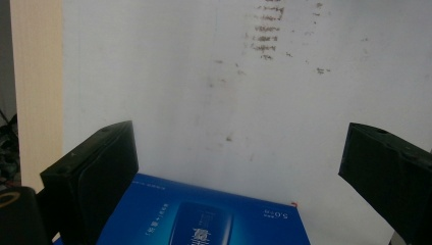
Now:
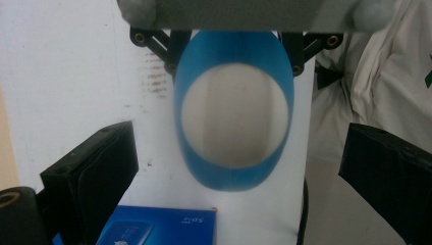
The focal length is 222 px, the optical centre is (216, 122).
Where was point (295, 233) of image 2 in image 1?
out of view
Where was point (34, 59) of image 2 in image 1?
out of view
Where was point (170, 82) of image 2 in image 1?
[283, 39]
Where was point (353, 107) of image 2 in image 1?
out of view
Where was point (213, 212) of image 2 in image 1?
[294, 209]
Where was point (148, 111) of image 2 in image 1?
[244, 73]
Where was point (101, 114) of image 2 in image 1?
[182, 67]
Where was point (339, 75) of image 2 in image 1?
out of view
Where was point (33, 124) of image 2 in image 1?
[92, 65]
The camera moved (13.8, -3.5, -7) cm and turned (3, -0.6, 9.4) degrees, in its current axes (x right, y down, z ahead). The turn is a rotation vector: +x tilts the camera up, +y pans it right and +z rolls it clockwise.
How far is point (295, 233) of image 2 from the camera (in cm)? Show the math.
Same point in image 1: out of view, so can't triangulate
Depth ≈ 37.7 cm
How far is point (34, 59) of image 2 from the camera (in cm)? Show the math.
Same point in image 1: out of view, so can't triangulate
Depth ≈ 35.0 cm
